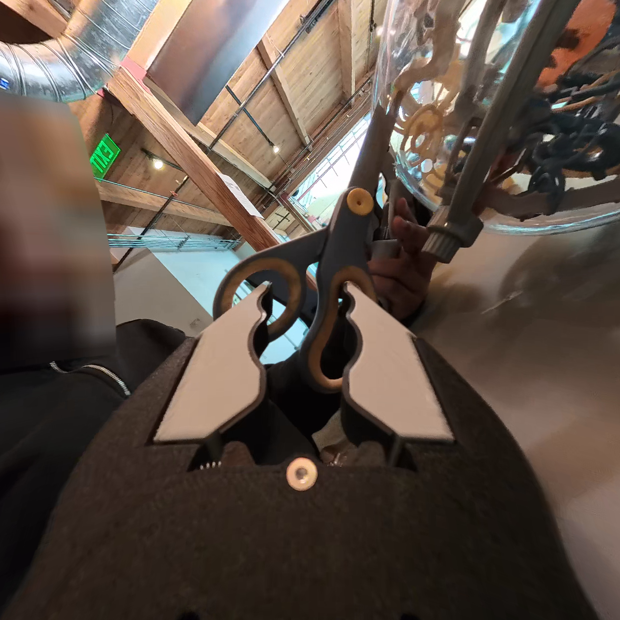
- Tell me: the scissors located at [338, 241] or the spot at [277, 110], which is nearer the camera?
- Comparing the scissors located at [338, 241] and the spot at [277, 110], the smaller distance from the camera belongs to the scissors located at [338, 241].
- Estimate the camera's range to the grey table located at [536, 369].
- In camera coordinates, the grey table located at [536, 369] has a depth of 4.7 inches.
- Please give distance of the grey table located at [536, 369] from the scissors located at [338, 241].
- The distance of the grey table located at [536, 369] from the scissors located at [338, 241] is about 4.4 inches.
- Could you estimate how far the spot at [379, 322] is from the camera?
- The range from the camera to the spot at [379, 322] is 4.0 inches.
